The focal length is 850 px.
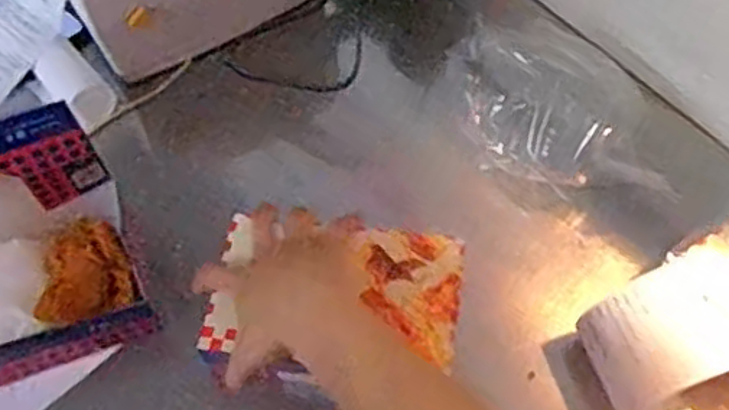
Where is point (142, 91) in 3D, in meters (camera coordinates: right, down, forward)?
(-0.198, -0.102, 0.778)

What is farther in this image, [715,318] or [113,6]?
[113,6]

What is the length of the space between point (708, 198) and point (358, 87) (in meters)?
0.38

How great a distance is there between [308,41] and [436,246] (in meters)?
0.31

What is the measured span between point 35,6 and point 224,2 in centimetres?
16.0

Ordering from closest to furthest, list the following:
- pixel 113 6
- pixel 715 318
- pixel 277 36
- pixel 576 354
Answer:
pixel 715 318 → pixel 576 354 → pixel 113 6 → pixel 277 36

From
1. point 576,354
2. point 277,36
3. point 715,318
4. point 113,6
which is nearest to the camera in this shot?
point 715,318

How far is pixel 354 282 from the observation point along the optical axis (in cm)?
60.3

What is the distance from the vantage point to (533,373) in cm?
62.1

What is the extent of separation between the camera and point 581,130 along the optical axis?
0.67 m

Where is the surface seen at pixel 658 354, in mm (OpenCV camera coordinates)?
(194, 98, 545)

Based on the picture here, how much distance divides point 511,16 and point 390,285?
28.2 cm

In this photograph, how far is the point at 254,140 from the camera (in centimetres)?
86.3

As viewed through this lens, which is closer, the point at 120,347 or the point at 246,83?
the point at 120,347

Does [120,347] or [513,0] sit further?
[513,0]

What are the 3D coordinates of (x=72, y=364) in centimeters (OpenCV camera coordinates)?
(-21.1, 11.6, 64.2)

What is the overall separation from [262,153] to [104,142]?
0.16 m

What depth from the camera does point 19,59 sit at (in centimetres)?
76.3

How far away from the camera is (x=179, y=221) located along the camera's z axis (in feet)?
2.82

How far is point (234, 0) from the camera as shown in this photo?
2.537ft

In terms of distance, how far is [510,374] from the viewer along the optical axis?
62.3cm

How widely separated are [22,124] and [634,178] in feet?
1.44

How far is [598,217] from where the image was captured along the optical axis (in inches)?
26.63
